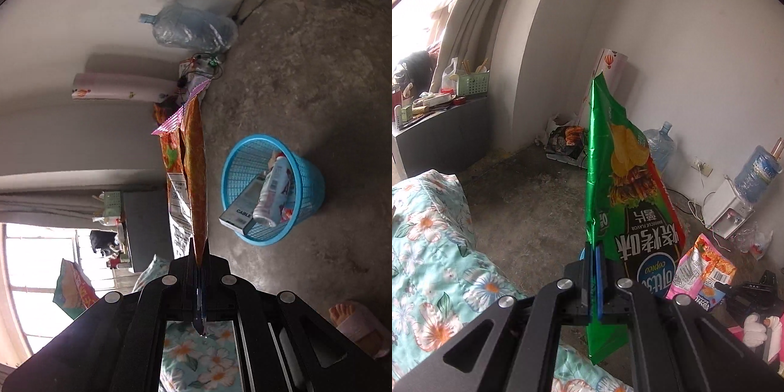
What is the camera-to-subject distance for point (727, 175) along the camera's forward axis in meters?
1.153

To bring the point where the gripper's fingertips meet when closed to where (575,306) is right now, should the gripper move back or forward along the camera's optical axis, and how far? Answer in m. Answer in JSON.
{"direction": "back", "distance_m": 0.061}

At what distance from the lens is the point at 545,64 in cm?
90.8

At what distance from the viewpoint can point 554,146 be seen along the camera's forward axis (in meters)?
1.087

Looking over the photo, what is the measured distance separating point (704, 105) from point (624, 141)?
51.05 inches

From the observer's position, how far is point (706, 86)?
910 mm

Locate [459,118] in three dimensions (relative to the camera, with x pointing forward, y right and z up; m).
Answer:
(0.703, -0.642, 0.392)

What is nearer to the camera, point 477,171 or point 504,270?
point 504,270

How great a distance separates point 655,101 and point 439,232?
1367 mm

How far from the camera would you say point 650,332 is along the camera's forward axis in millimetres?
46

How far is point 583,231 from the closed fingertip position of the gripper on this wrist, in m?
0.761

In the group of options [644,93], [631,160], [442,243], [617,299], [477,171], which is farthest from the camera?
[644,93]

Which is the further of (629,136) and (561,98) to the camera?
(561,98)

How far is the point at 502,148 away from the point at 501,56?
0.613m

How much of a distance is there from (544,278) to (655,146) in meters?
0.977

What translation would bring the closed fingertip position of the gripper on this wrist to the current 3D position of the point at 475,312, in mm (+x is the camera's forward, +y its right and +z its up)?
(8, -119, -79)

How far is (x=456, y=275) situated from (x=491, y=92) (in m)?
1.136

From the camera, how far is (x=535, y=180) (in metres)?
1.034

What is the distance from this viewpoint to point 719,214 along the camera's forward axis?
1099 mm

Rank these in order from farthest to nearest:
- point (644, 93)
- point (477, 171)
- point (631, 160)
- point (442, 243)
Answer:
1. point (644, 93)
2. point (477, 171)
3. point (442, 243)
4. point (631, 160)

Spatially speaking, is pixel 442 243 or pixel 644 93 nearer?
pixel 442 243

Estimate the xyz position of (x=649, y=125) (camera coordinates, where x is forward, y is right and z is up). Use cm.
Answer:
(125.0, 45.0, 52.1)

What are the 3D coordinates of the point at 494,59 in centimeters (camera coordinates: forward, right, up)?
(77.6, -55.7, 81.9)

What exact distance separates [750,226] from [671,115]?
1.094 m

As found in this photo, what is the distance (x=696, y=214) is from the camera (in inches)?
50.26

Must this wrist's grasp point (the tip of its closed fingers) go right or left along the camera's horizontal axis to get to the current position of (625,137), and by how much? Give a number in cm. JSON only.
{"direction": "right", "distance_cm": 2.7}

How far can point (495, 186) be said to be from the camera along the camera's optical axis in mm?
910
